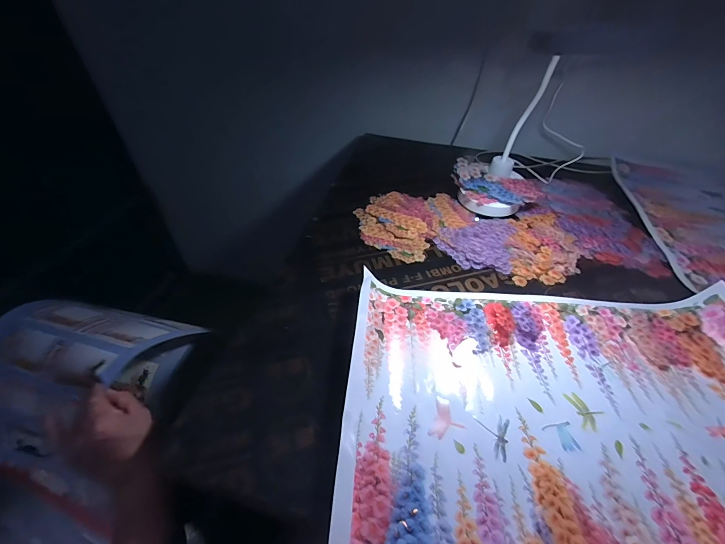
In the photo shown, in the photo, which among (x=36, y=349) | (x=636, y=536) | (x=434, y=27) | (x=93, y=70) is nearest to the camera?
(x=636, y=536)

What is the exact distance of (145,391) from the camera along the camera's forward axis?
1.608 feet

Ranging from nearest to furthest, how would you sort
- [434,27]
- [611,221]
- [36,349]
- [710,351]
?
1. [710,351]
2. [36,349]
3. [611,221]
4. [434,27]

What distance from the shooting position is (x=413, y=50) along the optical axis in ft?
2.896

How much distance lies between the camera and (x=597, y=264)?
0.524 m

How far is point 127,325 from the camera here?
1.659 feet

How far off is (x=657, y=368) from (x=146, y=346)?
2.151 ft

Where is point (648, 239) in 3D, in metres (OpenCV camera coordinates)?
(0.489, -0.055, 0.562)

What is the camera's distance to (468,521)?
11.27 inches

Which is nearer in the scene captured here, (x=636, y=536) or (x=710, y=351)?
(x=636, y=536)

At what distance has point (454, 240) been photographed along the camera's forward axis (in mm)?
544

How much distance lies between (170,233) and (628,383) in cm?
146.1

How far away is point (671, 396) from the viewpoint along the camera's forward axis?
37.5cm

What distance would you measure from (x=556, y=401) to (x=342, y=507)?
0.254m

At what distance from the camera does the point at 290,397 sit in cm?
35.4

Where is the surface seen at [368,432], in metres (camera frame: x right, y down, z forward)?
(0.006, 0.158, 0.324)

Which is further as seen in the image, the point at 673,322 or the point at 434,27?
the point at 434,27

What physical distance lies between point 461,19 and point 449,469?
35.55 inches

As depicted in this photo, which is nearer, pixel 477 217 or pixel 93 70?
pixel 477 217

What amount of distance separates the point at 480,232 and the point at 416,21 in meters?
0.636

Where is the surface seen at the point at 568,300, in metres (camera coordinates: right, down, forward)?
(0.292, 0.040, 0.466)

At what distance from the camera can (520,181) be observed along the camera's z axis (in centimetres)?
62.4

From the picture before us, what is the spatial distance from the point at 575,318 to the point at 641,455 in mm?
168
